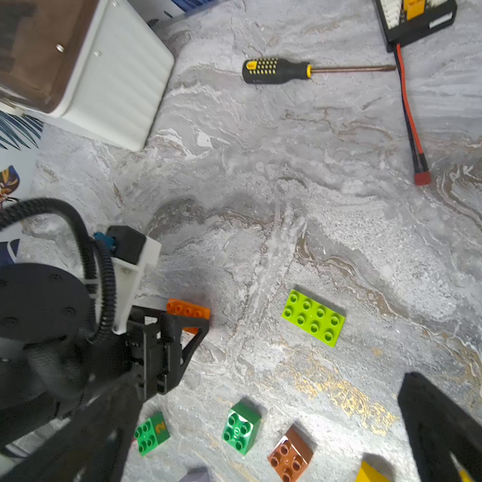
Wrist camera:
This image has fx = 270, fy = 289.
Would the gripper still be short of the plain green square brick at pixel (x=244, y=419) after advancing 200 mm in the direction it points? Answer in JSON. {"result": false}
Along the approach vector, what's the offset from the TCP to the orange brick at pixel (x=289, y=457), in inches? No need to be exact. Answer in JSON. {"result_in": 3}
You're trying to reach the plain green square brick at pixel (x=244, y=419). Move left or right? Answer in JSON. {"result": "left"}
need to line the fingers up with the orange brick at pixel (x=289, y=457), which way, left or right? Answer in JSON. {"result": "right"}
